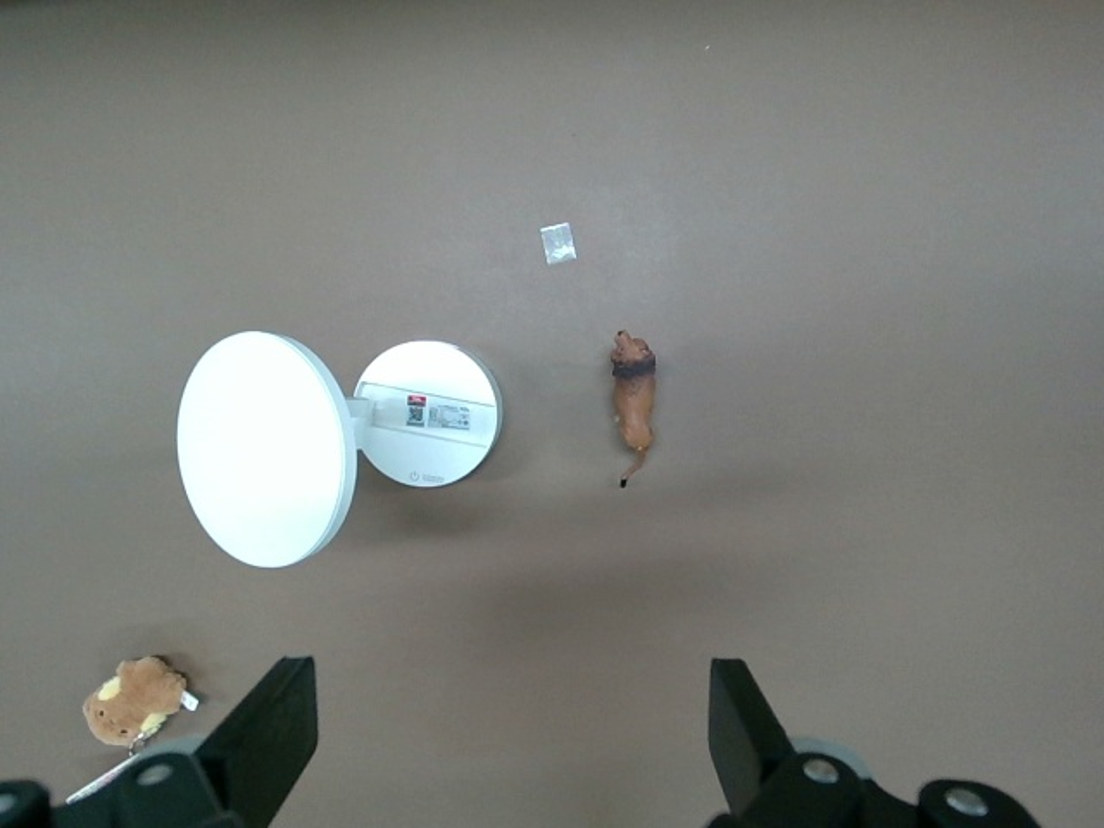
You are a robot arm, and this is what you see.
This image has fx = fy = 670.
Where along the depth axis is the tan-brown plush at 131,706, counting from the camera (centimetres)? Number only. 58.5
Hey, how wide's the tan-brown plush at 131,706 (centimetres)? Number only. 5.8
